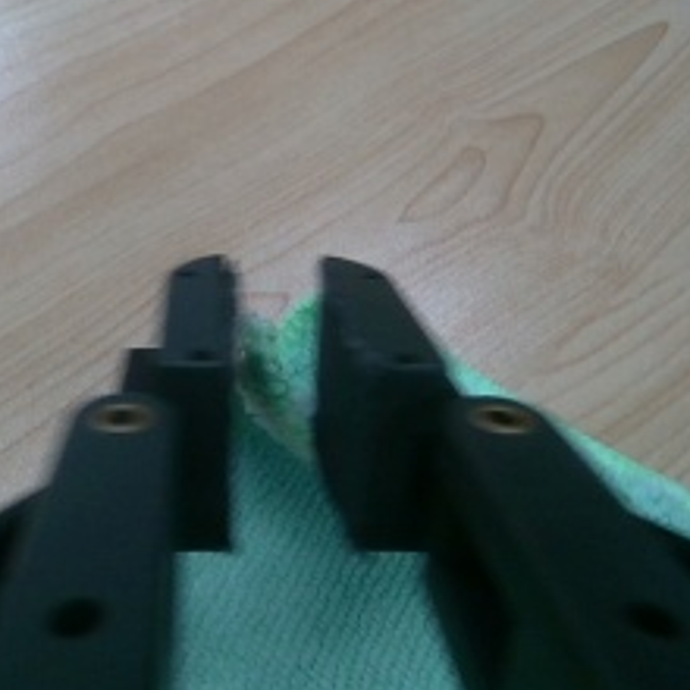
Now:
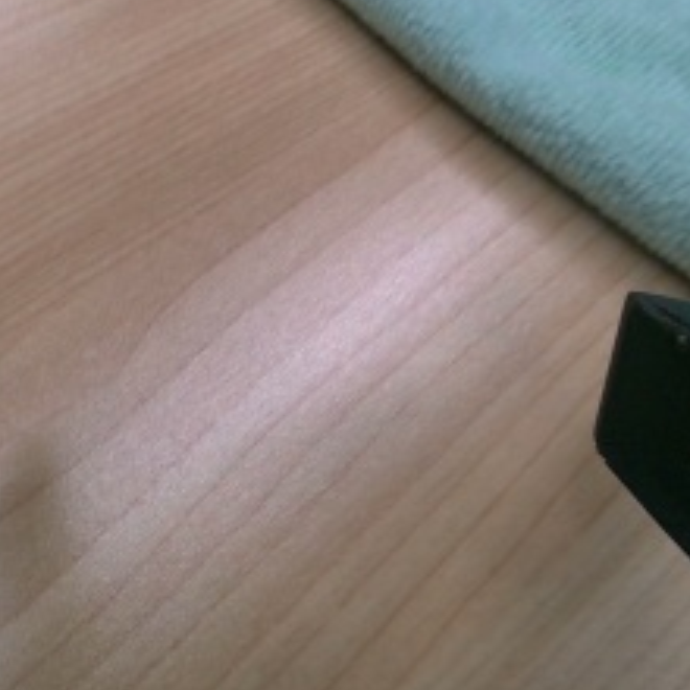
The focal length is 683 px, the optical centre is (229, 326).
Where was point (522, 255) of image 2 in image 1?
out of view
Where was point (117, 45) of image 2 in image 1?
out of view
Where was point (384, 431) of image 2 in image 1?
out of view
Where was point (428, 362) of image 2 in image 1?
out of view
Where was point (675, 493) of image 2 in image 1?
on the gripper
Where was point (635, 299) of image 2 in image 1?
on the gripper
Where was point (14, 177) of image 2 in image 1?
out of view
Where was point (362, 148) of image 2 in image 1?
out of view
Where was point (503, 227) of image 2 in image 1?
out of view
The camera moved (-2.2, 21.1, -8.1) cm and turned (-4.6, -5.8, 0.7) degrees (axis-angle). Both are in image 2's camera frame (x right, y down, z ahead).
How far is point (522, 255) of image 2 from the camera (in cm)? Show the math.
Same point in image 1: out of view, so can't triangulate
Estimated depth ≈ 13.1 cm
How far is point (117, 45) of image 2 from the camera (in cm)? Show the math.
Same point in image 1: out of view, so can't triangulate
Estimated depth ≈ 15.6 cm
